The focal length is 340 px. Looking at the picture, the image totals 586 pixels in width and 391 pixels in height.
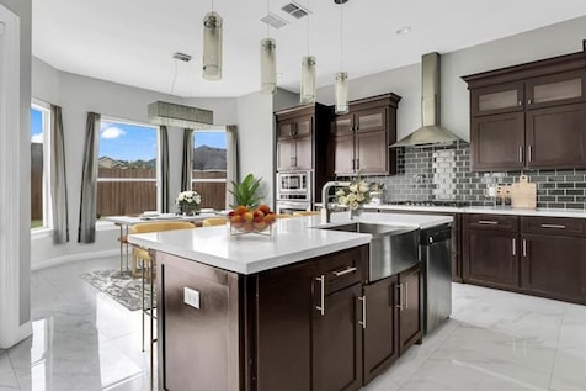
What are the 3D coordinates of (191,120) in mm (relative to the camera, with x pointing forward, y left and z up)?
(4526, 1398, 1026)

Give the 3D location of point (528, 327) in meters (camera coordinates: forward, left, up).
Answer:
(3.12, -1.94, -1.09)

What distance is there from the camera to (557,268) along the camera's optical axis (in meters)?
3.80

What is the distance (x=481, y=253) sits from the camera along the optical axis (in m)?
4.21

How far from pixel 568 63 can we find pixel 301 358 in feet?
13.8

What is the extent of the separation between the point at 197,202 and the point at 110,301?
2.02m

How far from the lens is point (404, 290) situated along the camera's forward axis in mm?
2403

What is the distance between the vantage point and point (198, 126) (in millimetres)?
4804

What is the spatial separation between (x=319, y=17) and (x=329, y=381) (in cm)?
349

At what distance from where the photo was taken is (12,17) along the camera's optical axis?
2.29 m

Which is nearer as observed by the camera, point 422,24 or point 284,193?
point 422,24

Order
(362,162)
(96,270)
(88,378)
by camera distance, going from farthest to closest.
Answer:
(362,162) → (96,270) → (88,378)

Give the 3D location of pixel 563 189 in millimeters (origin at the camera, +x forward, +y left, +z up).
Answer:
(4249, -3037, 79)

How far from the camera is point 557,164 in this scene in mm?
3983

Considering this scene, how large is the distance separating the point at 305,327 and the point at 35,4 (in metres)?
3.98

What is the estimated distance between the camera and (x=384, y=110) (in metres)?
5.33

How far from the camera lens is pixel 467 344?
2727 millimetres

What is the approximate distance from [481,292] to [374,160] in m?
2.28

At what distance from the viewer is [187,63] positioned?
4.98m

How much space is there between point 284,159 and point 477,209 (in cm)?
319

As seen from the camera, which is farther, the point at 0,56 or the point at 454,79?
the point at 454,79

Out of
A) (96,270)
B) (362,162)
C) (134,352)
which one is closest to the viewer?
(134,352)

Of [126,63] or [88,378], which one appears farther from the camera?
[126,63]
